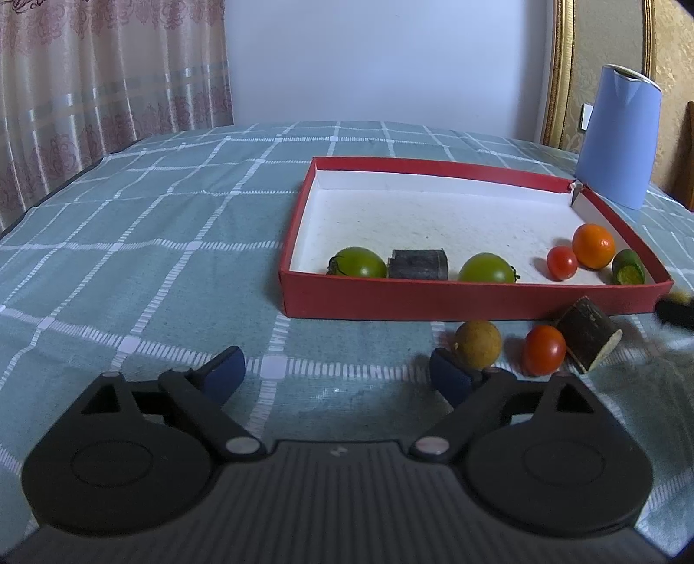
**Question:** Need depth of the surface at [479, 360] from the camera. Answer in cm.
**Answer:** roughly 13.8 centimetres

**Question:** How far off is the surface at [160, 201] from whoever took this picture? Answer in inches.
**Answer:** roughly 11.8 inches

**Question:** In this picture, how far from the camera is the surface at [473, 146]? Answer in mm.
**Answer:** roughly 481 millimetres

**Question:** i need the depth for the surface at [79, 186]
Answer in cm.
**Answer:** roughly 38.4 centimetres

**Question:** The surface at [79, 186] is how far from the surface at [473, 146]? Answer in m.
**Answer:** roughly 0.659 metres

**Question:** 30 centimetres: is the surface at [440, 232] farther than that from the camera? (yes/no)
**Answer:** no

